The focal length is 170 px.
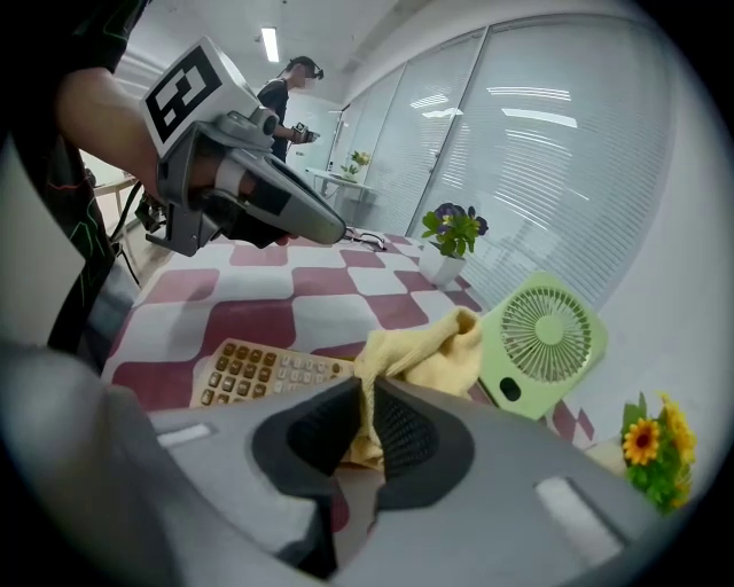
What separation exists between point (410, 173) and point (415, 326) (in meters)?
1.328

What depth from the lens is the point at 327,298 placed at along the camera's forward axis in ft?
0.672

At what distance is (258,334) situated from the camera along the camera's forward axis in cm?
13.8

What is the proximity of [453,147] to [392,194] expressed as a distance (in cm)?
64.3

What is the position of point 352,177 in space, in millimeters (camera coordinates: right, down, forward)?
(-154, -1112, 1469)

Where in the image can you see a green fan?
[539,343]

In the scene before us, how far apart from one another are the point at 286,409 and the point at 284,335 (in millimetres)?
97

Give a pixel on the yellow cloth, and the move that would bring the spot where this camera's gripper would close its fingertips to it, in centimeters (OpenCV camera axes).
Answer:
(419, 355), offset (4.2, -0.9, 0.7)

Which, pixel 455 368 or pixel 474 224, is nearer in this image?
pixel 455 368

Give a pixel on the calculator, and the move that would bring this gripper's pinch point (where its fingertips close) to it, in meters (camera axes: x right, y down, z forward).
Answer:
(270, 373), offset (-0.060, 0.002, -0.004)

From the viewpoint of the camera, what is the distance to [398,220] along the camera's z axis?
4.200ft

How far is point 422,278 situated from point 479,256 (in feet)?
1.866

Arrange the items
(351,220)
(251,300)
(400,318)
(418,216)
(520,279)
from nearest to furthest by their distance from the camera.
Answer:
(251,300) < (400,318) < (520,279) < (418,216) < (351,220)

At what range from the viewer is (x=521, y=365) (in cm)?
14.2

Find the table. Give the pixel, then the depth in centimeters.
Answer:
(265, 304), 16.6 centimeters

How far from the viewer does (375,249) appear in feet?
1.236

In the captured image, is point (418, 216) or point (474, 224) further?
point (418, 216)

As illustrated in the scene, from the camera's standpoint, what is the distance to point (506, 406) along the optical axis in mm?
132

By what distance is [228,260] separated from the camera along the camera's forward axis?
7.70 inches

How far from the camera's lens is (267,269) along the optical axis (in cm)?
20.9

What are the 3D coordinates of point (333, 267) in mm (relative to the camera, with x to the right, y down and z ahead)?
(-56, -39, 264)
